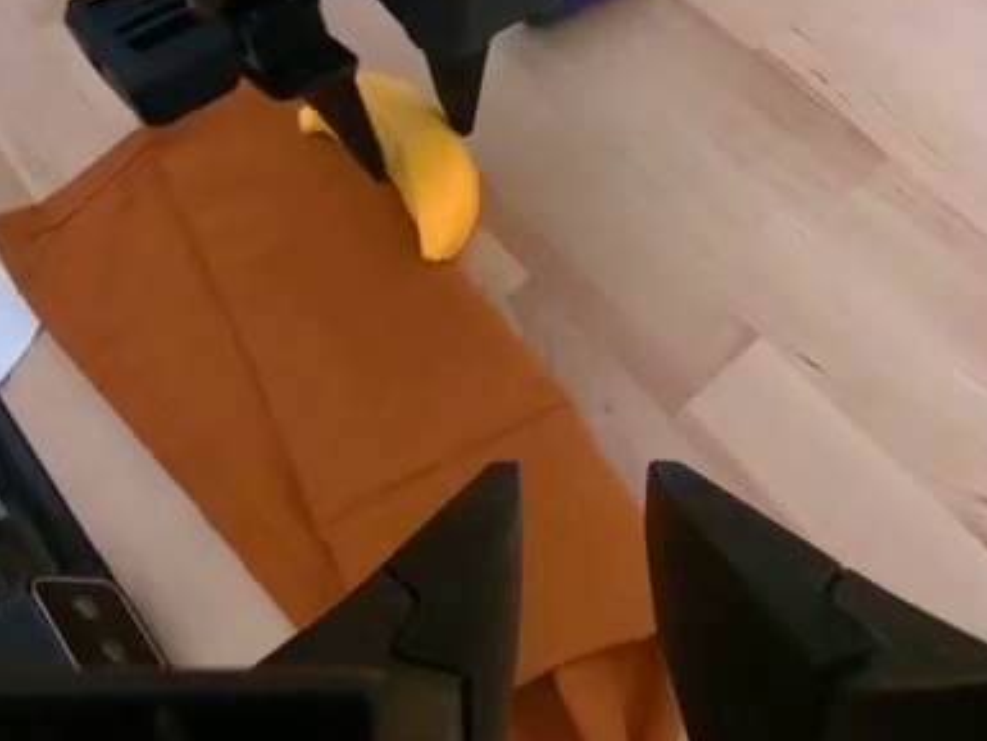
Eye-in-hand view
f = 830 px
gripper-frame vertical shift to the banana: 1.2 centimeters up.
the banana forward separation from the gripper tips along the approach axis: 23.9 centimeters.
fingertip distance (the orange-brown cloth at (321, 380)): 23.0 centimeters.
fingertip-to-banana lateral offset: 4.6 centimeters to the left.
